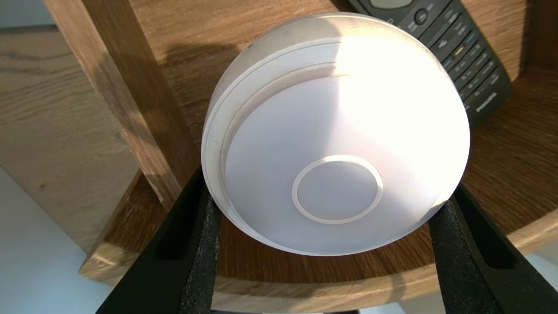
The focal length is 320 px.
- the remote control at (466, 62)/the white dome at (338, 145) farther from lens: remote control
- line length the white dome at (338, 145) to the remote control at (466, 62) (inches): 6.7
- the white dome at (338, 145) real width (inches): 2.9
